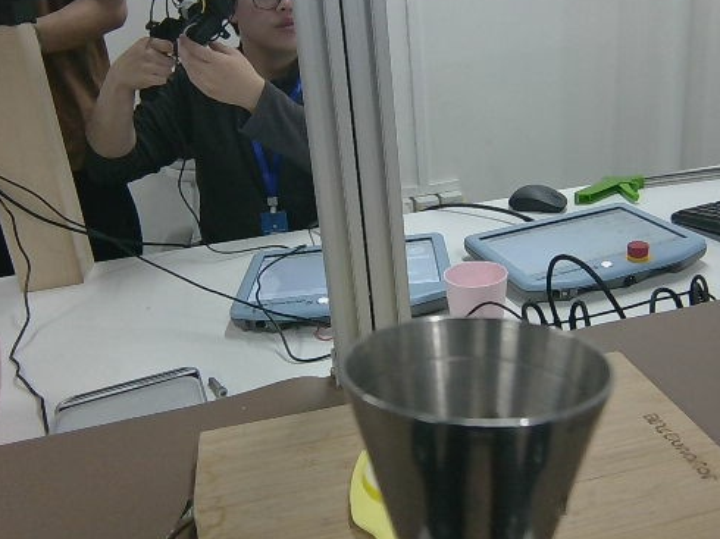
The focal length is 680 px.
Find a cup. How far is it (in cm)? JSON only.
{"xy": [475, 281], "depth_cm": 82.2}
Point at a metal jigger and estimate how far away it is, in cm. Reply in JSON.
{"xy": [445, 384], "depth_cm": 13.8}
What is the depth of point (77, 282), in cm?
108.6
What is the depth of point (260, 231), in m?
1.365
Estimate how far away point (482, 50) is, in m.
2.479
